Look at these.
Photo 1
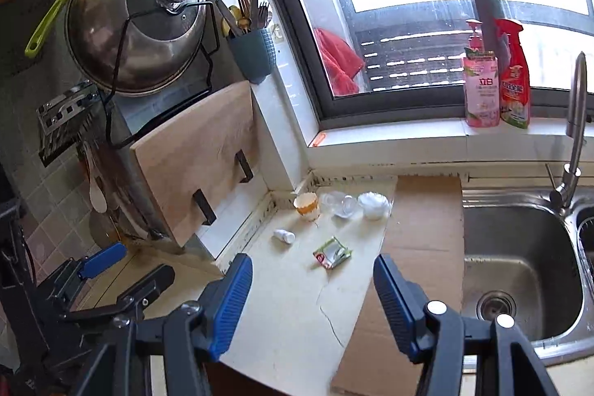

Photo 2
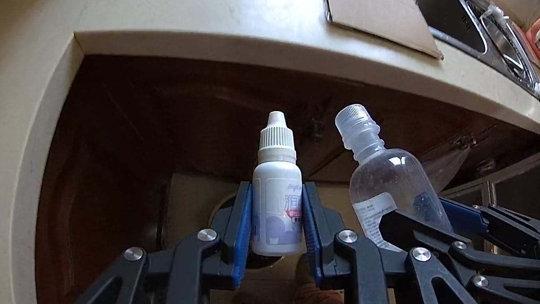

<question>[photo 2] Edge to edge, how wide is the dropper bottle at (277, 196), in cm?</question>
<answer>2.2 cm</answer>
